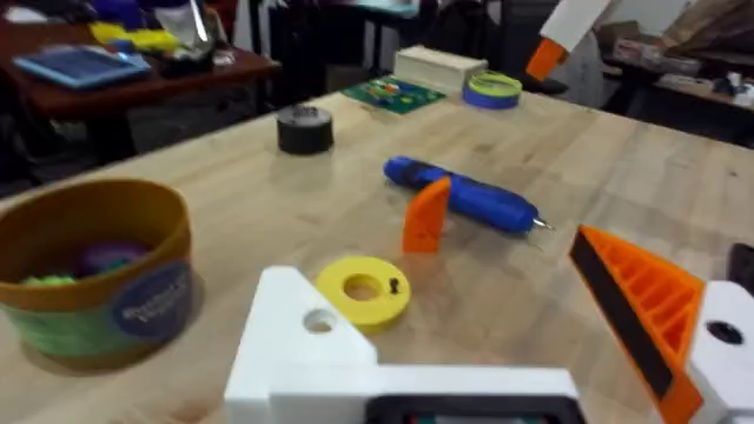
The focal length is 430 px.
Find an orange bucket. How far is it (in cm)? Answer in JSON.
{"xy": [96, 322], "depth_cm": 28.7}
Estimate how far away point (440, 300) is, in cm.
40.8
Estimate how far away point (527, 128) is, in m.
0.787
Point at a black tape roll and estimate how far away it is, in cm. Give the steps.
Position in the image: (304, 121)
Edge pixels: (278, 130), (331, 130)
Apparent span = 331 - 278 = 53 px
Actual span: about 7.8 cm
Depth = focal length * actual span / apparent span = 430 * 7.8 / 53 = 63.3 cm
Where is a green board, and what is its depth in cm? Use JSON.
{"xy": [391, 94], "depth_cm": 88.4}
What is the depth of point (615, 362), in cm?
36.3
